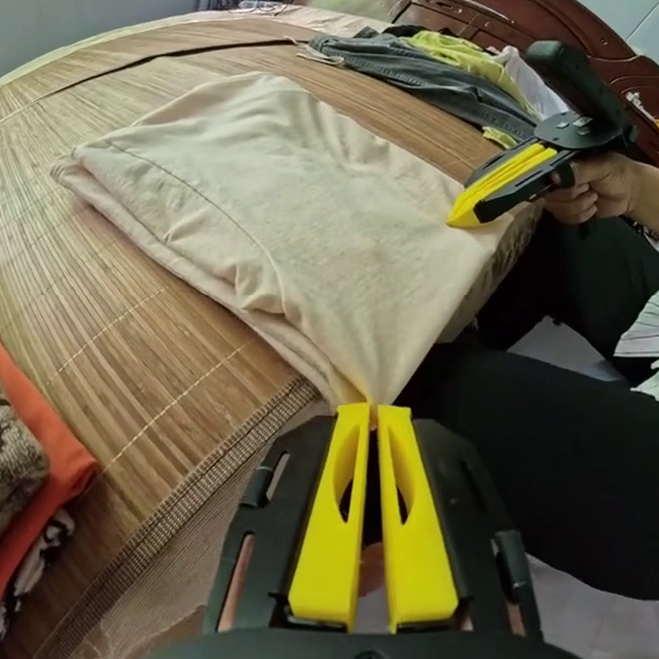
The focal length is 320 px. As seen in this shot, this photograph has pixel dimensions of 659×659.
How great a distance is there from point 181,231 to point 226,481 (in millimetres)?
183

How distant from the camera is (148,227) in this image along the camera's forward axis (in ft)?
0.776

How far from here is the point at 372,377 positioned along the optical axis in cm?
19.8

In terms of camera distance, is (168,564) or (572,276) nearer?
(168,564)

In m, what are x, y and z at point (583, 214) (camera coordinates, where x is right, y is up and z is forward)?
(0.251, 0.137, 0.266)

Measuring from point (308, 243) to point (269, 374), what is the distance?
10.0 cm

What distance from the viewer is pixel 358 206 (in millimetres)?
301

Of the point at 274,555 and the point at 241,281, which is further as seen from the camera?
the point at 241,281

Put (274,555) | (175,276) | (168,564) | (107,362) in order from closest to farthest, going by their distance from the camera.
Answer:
1. (274,555)
2. (168,564)
3. (107,362)
4. (175,276)

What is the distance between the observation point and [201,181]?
0.265 metres

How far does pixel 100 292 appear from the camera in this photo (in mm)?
213

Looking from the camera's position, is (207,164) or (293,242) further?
(207,164)

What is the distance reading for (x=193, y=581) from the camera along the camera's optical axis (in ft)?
0.506

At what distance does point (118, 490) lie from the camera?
0.470 feet

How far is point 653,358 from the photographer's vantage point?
1.003 ft

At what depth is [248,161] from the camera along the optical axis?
299 mm

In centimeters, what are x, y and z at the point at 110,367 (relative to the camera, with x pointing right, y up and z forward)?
(-14.0, -1.6, 18.3)

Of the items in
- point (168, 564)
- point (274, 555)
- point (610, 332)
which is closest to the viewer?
point (274, 555)

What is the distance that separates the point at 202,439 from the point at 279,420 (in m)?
0.046

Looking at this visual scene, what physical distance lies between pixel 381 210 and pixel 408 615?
0.317m

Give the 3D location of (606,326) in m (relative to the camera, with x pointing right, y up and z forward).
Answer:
(0.503, 0.038, 0.466)

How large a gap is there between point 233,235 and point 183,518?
0.609 ft

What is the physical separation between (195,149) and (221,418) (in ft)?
0.920
